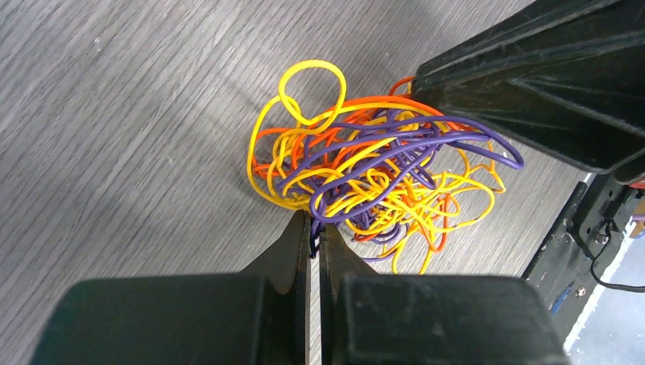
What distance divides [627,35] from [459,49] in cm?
4.8

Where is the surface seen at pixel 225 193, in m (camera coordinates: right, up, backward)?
(-0.044, -0.005, -0.150)

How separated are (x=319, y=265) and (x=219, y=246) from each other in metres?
0.083

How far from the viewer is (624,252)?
1.109 ft

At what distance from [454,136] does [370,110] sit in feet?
0.120

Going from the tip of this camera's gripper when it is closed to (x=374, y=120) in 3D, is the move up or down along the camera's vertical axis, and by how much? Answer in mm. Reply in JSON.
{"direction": "up", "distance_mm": 45}

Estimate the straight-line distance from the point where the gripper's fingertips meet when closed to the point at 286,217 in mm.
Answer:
23

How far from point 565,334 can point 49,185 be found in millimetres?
418

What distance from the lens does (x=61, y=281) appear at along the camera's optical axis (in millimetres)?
129

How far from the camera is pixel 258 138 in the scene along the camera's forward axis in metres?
0.152

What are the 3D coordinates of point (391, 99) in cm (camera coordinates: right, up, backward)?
(2.7, 3.3, -13.1)

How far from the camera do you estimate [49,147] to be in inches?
4.67

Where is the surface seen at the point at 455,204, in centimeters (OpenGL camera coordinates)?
(8.1, -1.3, -20.0)

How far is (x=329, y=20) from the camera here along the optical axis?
0.510 feet

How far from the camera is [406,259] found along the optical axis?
0.685ft

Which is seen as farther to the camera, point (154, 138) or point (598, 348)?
point (598, 348)

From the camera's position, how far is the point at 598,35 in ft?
0.301

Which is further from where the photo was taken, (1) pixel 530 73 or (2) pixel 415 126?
(2) pixel 415 126

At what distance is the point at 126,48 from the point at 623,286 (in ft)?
1.604

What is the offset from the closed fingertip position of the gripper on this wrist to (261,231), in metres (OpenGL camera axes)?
(-0.027, -0.005, -0.013)

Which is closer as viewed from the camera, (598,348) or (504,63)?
(504,63)

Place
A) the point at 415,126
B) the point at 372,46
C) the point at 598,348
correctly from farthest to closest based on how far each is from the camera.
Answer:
the point at 598,348, the point at 372,46, the point at 415,126

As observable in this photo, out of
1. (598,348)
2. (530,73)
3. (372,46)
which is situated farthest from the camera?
(598,348)

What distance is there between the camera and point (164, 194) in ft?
0.456

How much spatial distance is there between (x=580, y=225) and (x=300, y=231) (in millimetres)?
285

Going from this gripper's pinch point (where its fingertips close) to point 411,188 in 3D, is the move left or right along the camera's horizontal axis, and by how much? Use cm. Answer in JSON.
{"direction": "right", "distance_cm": 4.1}

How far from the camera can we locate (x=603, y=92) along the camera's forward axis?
0.108 m
